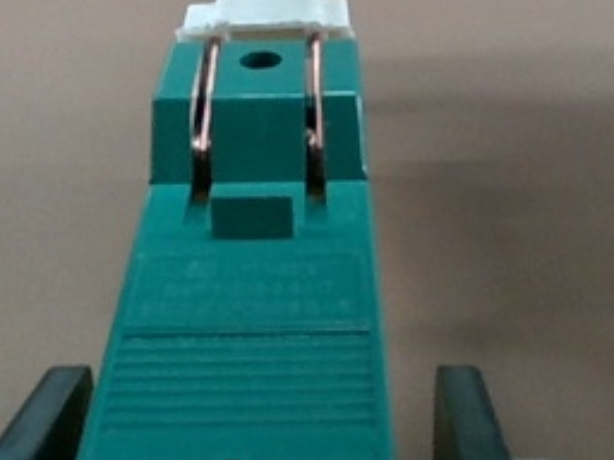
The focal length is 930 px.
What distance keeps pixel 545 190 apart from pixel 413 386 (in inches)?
3.08

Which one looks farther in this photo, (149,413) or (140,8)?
(140,8)

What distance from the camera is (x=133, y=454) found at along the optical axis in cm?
13.3

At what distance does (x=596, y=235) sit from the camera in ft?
0.725

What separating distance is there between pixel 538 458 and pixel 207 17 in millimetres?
115

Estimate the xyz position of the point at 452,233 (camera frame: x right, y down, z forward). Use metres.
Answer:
(0.035, 0.001, 0.223)

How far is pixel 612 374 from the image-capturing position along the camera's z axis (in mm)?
184

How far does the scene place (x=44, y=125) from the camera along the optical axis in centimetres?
27.1

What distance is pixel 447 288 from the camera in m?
0.206

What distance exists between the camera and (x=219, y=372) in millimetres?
144

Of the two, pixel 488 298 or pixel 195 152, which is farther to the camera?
pixel 488 298

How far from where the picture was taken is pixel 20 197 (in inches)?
9.47

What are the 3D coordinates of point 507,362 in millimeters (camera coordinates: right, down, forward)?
(40, 26, 187)

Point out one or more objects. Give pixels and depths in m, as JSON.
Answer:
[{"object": "load switch", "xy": [248, 322], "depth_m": 0.153}]

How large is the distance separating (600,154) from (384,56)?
0.085m

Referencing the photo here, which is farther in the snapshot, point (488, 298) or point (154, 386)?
point (488, 298)

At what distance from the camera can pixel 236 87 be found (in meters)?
0.181

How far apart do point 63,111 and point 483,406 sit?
177 mm
